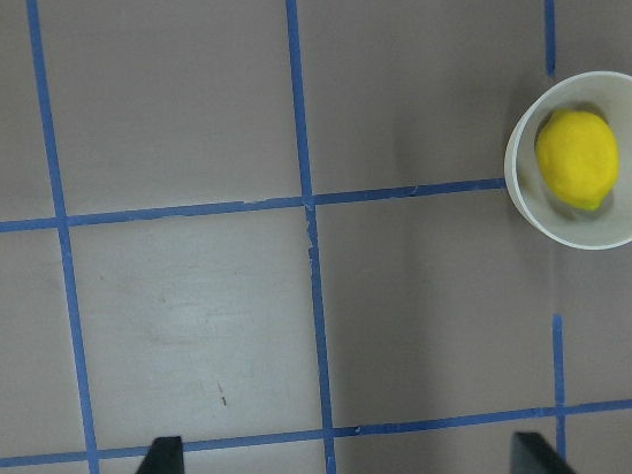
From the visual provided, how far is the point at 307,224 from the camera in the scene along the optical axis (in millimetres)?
523

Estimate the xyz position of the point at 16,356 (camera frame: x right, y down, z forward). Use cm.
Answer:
(-29.8, 11.8, 51.9)

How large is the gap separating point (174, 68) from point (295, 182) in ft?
0.51

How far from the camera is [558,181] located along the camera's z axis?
1.597ft

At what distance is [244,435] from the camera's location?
0.54 metres

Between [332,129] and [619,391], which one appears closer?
[332,129]

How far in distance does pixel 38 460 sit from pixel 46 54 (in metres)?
0.40

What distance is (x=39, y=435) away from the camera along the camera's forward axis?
20.77 inches

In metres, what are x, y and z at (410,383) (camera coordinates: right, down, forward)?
(0.096, 0.150, 0.543)

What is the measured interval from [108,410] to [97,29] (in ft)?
1.21

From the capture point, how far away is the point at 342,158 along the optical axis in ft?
1.70

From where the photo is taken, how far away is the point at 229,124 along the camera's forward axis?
51.1 cm

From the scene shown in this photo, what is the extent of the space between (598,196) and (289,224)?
282mm

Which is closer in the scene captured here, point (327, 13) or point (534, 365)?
point (327, 13)

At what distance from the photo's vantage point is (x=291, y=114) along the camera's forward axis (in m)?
0.51

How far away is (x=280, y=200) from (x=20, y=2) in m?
0.30

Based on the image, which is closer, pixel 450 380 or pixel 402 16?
pixel 402 16

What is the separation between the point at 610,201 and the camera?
20.36 inches

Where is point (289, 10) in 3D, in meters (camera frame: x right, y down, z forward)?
(-0.025, -0.211, 0.505)

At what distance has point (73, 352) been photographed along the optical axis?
52.2 cm

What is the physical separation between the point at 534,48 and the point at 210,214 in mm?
350
